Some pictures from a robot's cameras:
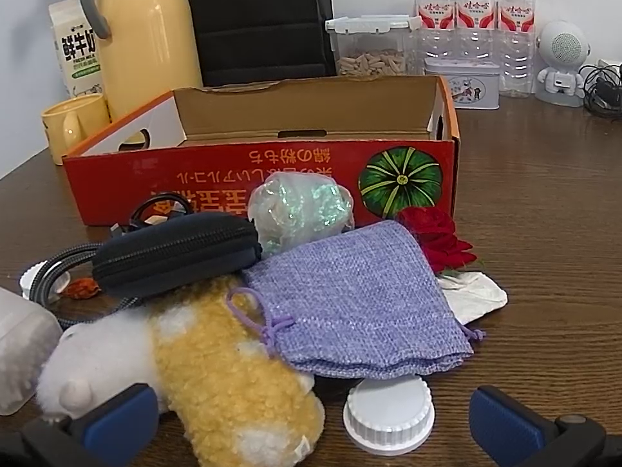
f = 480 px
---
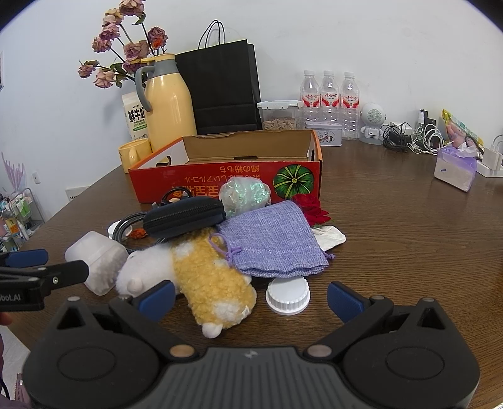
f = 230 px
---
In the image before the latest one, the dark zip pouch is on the left.
